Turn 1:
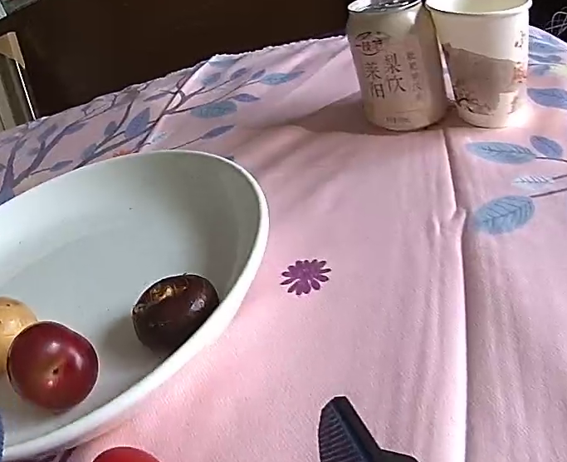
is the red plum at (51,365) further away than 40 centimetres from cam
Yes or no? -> No
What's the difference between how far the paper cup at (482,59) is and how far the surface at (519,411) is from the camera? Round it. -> 13 centimetres
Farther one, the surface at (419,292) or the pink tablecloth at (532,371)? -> The surface at (419,292)
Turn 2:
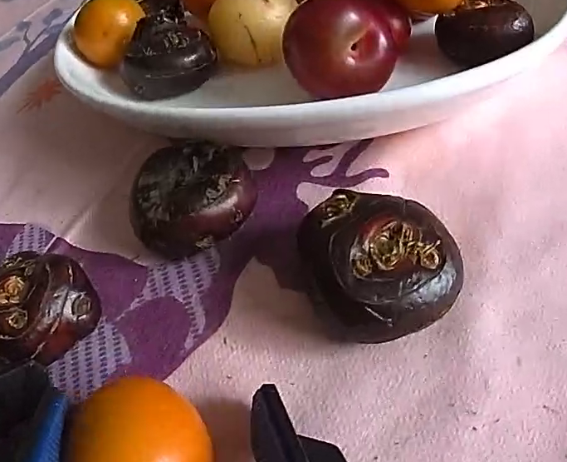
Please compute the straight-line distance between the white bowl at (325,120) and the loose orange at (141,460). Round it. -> 10 centimetres
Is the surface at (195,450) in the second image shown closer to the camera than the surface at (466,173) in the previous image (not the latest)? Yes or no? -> Yes
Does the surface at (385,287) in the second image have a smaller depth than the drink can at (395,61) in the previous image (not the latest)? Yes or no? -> Yes
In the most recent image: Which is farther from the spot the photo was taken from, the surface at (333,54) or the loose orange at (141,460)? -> The surface at (333,54)
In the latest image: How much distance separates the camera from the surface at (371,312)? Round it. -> 12 centimetres
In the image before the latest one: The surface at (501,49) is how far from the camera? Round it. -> 29 centimetres
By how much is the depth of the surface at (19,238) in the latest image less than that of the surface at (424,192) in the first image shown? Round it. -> 10 centimetres
